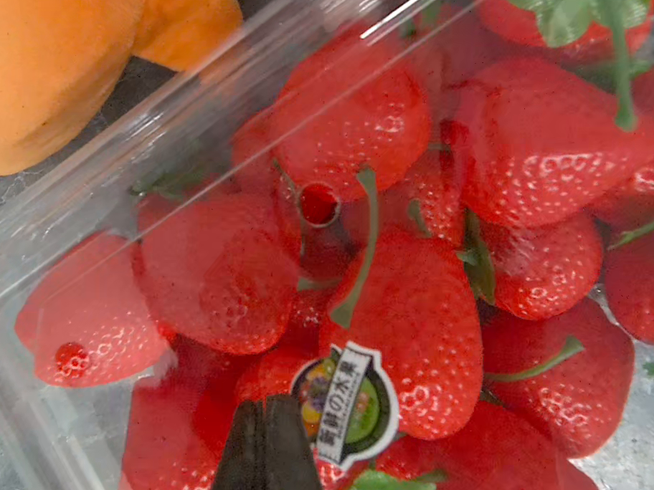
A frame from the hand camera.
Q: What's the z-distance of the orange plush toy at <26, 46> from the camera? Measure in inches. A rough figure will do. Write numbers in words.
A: five inches
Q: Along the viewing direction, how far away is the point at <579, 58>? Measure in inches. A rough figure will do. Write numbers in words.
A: four inches
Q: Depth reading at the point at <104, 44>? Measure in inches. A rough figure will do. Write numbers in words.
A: five inches
